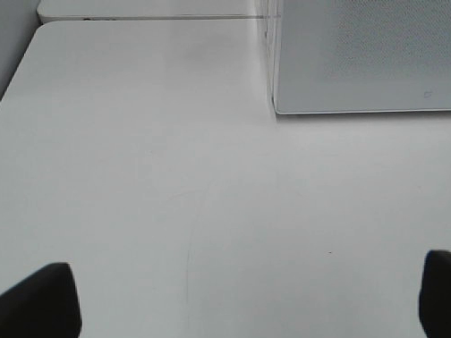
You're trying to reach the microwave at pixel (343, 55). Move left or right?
right
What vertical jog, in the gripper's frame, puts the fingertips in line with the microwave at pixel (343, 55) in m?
up by 0.044
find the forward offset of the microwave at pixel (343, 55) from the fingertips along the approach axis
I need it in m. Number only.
0.384
